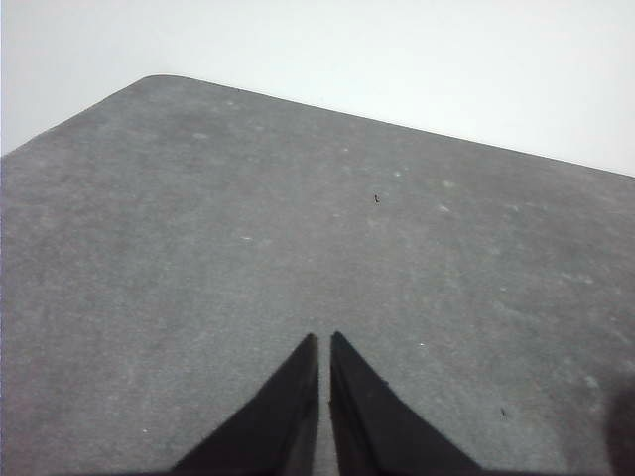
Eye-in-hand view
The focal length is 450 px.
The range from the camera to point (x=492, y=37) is 63 cm.
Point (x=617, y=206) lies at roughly 60 cm from the camera.
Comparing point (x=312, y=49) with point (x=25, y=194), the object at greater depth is point (x=312, y=49).
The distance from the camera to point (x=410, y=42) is 64 cm.
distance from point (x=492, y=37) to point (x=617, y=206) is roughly 29 cm
